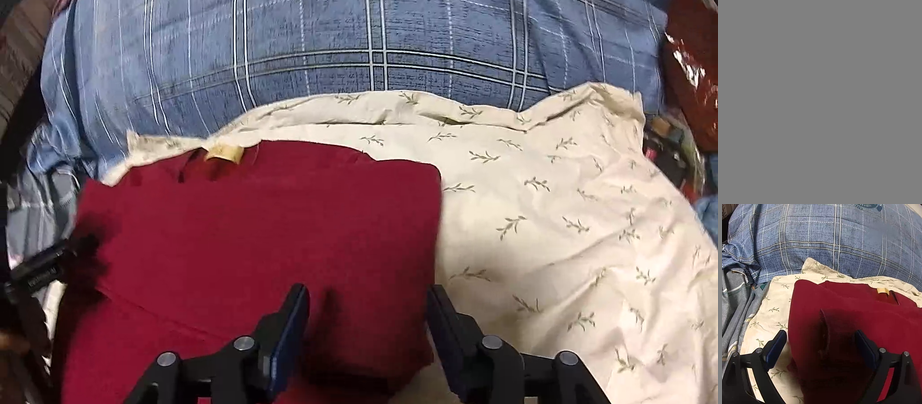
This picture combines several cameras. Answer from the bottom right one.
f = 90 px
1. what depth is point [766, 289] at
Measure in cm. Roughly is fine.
It's 21 centimetres away.
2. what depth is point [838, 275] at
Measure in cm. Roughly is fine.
It's 25 centimetres away.
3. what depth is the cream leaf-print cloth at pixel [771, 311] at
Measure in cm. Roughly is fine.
It's 16 centimetres away.
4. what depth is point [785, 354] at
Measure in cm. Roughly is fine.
It's 11 centimetres away.
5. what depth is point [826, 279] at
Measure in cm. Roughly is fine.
It's 23 centimetres away.
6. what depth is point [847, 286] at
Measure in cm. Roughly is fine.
It's 20 centimetres away.
